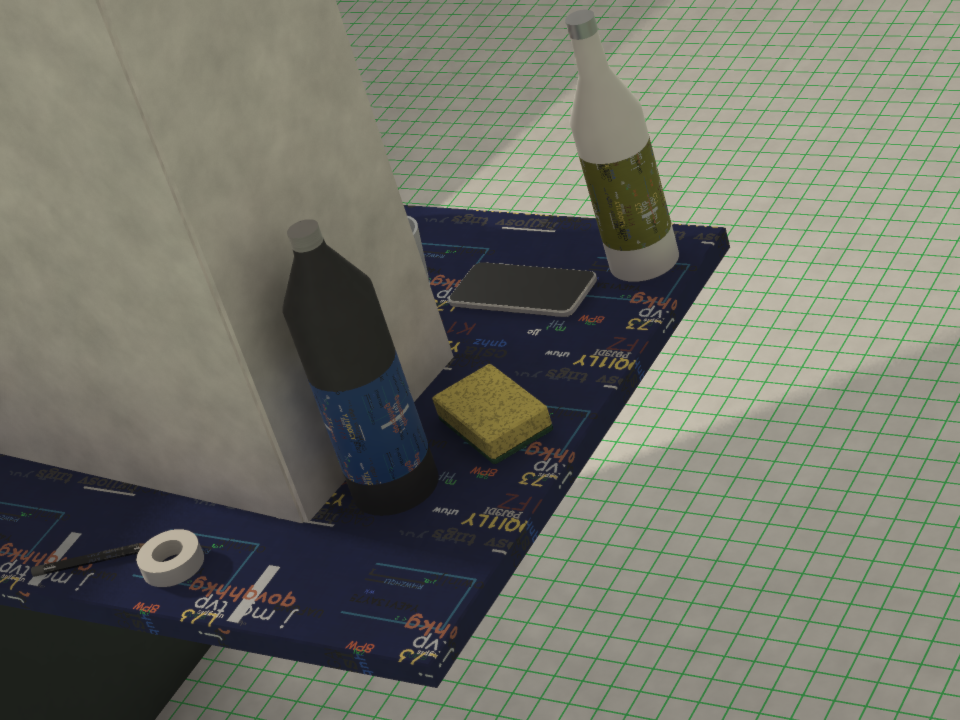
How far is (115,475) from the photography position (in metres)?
2.488

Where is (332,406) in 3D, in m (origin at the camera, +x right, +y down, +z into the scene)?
(-0.139, 0.044, 2.256)

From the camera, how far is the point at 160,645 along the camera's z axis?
3.372m

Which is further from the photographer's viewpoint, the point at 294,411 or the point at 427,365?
the point at 427,365

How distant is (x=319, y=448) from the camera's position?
2349 millimetres

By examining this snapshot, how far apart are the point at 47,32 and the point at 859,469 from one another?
167.8 centimetres

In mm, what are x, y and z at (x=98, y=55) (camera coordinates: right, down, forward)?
(-329, -263, 2064)

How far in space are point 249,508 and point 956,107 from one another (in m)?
2.103

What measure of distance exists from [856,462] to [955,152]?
0.799 m

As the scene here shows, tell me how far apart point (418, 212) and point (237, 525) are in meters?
0.542

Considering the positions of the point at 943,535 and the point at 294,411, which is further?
the point at 943,535

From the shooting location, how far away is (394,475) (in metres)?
2.300

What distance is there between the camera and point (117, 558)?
7.823ft

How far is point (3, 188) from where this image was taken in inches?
89.34

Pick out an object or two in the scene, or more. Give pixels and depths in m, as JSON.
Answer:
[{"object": "phone", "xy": [523, 289], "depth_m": 2.567}, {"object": "bottle", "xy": [356, 377], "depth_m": 2.231}]

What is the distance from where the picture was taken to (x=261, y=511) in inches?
93.66

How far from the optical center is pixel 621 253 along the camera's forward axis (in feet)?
8.274

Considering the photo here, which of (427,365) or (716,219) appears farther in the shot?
(716,219)
